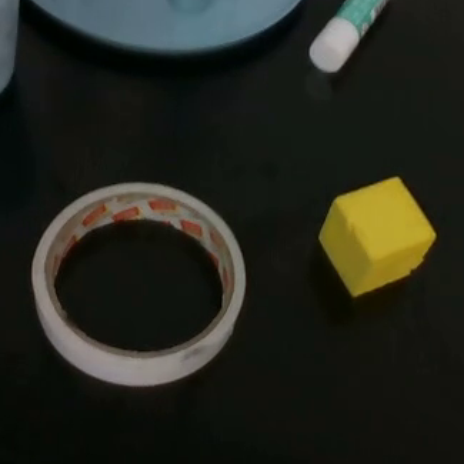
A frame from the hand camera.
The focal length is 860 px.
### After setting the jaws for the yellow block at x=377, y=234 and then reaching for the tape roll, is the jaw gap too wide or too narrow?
Too narrow.

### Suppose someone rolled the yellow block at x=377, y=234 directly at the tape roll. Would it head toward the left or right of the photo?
Left.

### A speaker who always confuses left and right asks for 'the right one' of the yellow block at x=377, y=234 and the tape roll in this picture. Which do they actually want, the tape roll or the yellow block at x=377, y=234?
The tape roll.

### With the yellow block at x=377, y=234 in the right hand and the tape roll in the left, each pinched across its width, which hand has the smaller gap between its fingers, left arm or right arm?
Right arm.

